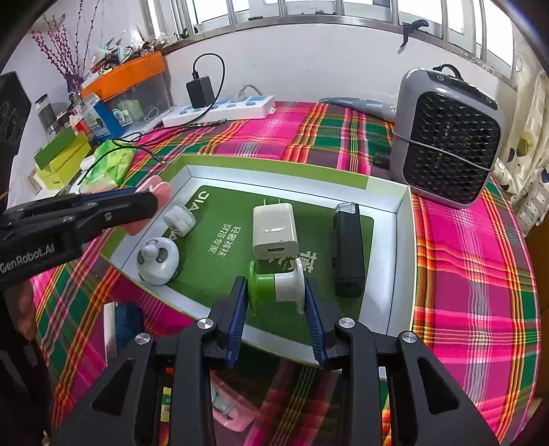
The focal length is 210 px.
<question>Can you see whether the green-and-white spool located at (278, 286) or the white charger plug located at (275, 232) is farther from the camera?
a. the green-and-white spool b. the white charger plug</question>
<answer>b</answer>
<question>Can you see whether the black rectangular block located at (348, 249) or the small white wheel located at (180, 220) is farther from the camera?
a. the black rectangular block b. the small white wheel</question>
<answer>b</answer>
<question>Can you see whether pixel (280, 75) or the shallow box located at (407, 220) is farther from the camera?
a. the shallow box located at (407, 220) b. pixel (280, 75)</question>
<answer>b</answer>
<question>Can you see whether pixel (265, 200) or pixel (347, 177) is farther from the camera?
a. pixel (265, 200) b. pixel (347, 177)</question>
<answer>a</answer>
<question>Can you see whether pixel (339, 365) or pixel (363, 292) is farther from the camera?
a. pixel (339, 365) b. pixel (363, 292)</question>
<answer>b</answer>
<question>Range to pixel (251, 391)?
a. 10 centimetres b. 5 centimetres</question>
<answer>a</answer>
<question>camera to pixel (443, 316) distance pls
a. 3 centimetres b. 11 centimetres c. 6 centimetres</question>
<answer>b</answer>
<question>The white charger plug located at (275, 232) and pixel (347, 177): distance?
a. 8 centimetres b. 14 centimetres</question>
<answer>a</answer>
